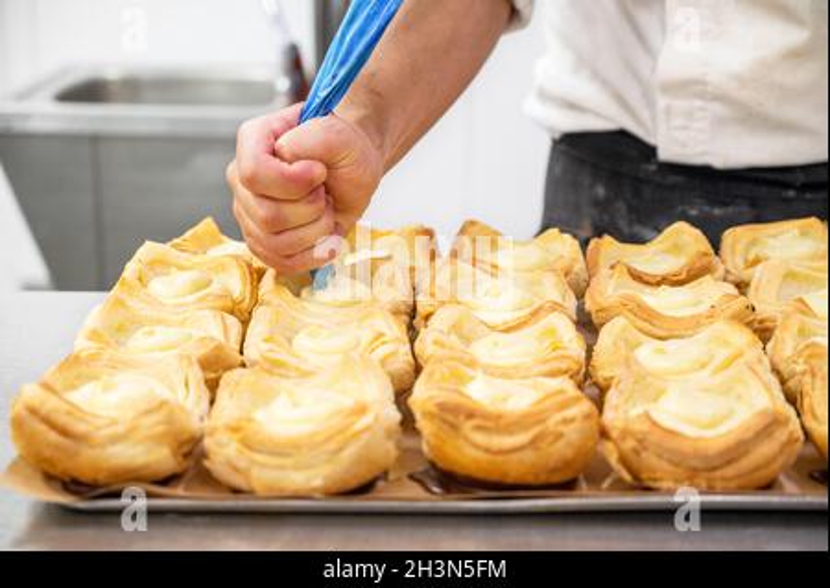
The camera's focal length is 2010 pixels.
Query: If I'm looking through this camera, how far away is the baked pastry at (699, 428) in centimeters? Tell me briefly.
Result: The baked pastry at (699, 428) sits about 112.8cm away.
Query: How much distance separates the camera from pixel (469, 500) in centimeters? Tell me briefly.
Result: I'd say 111.4cm.
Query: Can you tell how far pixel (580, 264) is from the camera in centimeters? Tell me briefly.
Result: Depth: 143.8cm.
